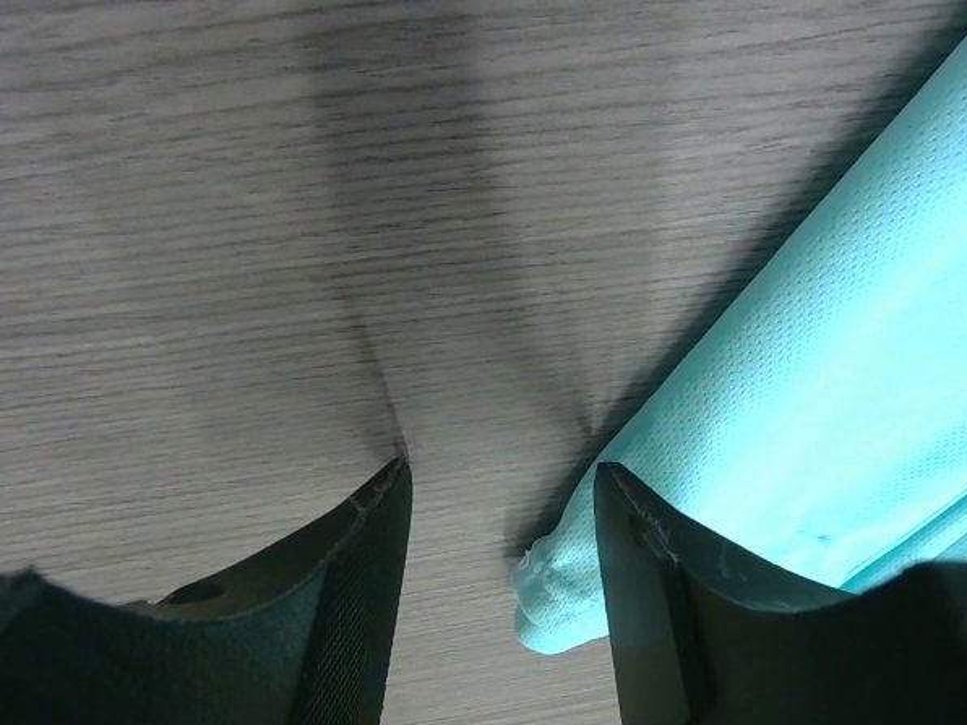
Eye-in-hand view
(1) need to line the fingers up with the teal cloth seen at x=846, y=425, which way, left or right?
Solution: To grasp the teal cloth, the jaws have to slide right.
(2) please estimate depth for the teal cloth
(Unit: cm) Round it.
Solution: Along the camera's viewing axis, the teal cloth is 16 centimetres out.
